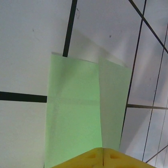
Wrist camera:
(1) Advance the TCP 0.52 inches along its approach direction: would it remain short of the green paper seen at (75, 117)? (yes/no)
Solution: Yes
(2) What's the planar correction from the current tool axis to the green paper seen at (75, 117) (inches)?
Solution: left: 0.7, up: 0.4
